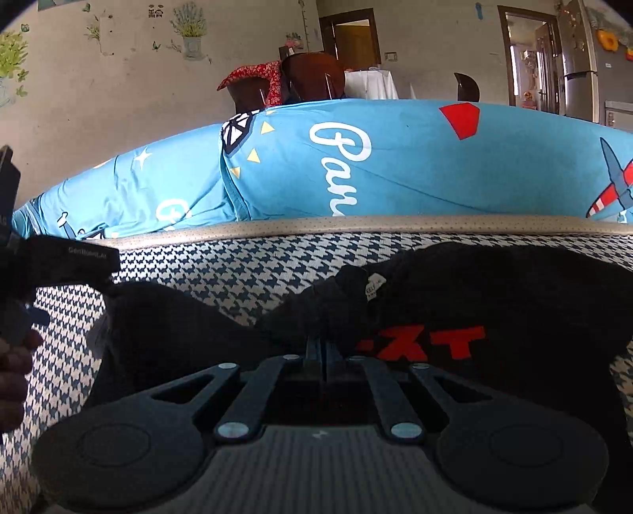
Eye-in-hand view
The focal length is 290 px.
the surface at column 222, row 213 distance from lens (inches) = 17.1
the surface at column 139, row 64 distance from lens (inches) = 41.3
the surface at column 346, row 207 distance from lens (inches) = 15.7
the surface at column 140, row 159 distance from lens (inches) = 17.6
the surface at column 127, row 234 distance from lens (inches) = 18.7
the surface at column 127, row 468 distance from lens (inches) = 1.5
